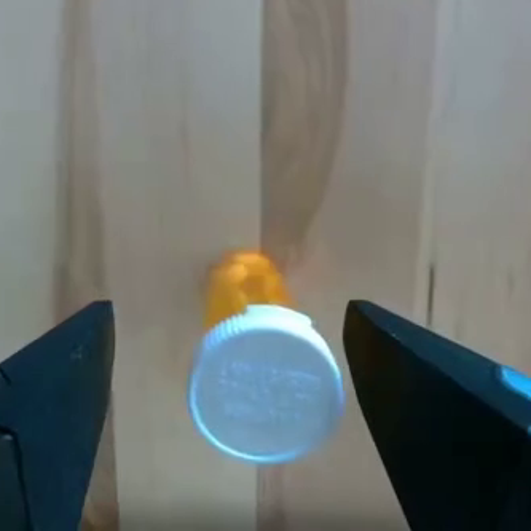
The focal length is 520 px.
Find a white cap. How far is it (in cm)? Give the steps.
Pixel: (268, 388)
Endpoints: (228, 320), (297, 456)
Size in pixels = sqrt((297 - 228)**2 + (456 - 320)**2) = 153 px
Real size ~ 2.5 cm
Depth = focal length * real size / size in pixels = 520 * 2.5 / 153 = 8.5 cm
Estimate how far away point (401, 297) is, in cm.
13.9
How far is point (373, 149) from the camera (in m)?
0.132
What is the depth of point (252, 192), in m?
0.136
